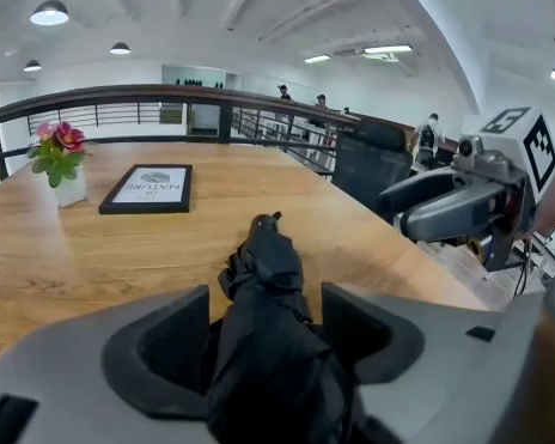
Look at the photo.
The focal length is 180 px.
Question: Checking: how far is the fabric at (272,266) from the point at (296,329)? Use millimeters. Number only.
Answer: 48

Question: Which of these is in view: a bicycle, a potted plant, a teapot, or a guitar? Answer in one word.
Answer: Plant

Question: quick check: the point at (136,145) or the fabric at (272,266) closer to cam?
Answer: fabric at (272,266)

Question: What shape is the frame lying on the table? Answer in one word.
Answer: Rectangular

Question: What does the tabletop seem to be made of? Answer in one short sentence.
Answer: It seems to be made of light brown wood.

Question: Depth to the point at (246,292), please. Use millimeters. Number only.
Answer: 134

